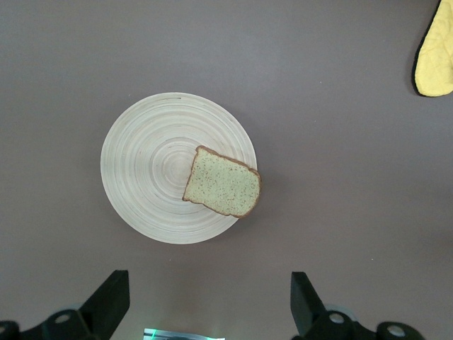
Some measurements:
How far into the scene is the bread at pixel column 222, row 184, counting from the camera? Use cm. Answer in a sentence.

In this image, the depth of the bread at pixel column 222, row 184 is roughly 53.0 cm.

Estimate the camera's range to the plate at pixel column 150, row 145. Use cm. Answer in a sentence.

The distance between the lens and the plate at pixel column 150, row 145 is 53.8 cm.

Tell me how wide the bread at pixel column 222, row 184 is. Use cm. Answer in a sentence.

Side to side, the width of the bread at pixel column 222, row 184 is about 13.9 cm.

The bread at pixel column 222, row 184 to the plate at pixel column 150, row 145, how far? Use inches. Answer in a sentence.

The 3D distance between the bread at pixel column 222, row 184 and the plate at pixel column 150, row 145 comes to 6.3 in.

